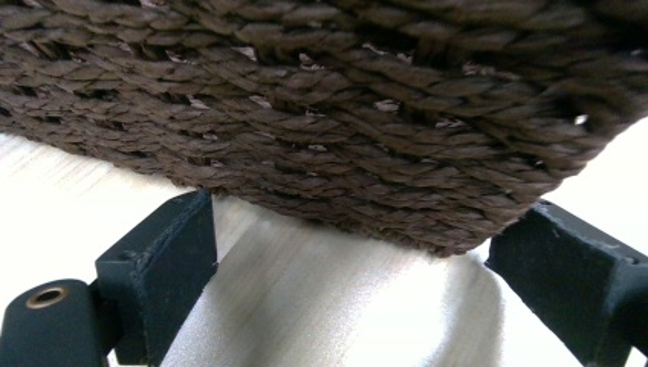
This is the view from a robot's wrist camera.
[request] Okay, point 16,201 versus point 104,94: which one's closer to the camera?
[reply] point 104,94
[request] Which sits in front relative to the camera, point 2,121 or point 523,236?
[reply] point 523,236
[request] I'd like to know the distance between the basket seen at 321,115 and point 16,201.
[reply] about 123 millimetres
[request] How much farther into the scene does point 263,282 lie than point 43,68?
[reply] about 33 millimetres
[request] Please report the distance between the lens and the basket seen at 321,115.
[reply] about 62 millimetres
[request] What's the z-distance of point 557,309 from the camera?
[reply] about 68 millimetres
